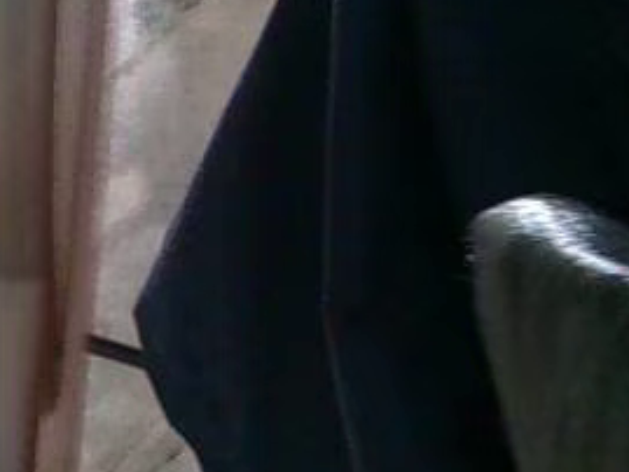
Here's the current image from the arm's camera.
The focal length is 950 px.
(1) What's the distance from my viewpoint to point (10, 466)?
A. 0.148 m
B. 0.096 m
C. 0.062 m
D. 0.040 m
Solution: C
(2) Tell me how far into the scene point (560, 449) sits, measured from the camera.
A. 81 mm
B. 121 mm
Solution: A
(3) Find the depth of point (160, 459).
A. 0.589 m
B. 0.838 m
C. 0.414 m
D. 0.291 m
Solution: B
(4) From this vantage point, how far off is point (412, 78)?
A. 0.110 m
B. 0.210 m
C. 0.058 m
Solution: B
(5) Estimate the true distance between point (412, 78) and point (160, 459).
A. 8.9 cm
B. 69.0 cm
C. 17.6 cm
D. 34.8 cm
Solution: B
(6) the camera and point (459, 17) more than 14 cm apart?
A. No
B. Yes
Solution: B
